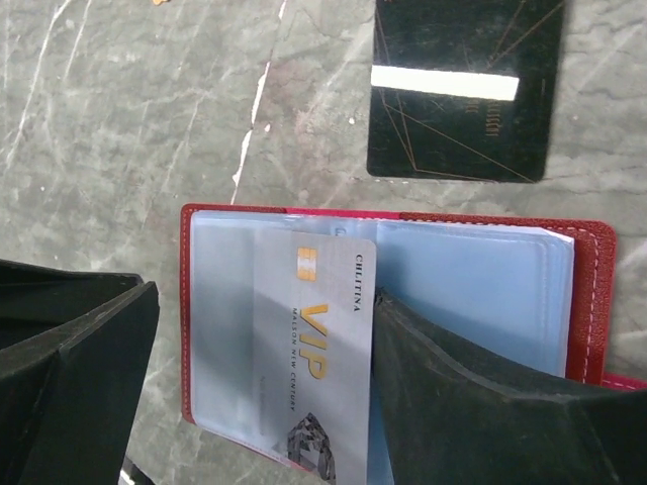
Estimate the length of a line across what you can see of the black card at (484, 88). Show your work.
True size ≈ 5.3 cm
Edge pixels: (372, 84), (553, 91)
Apparent size = √((553 − 372)² + (91 − 84)²) = 181 px
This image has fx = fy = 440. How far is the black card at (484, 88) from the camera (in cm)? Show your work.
Depth = focal length × true size / apparent size = 440 × 5.3 / 181 = 12.9 cm
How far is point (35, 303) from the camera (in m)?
0.15
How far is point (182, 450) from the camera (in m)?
0.22
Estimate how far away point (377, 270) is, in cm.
14.4
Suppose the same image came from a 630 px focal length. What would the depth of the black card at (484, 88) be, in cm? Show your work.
Depth = focal length × true size / apparent size = 630 × 5.3 / 181 = 18.4 cm
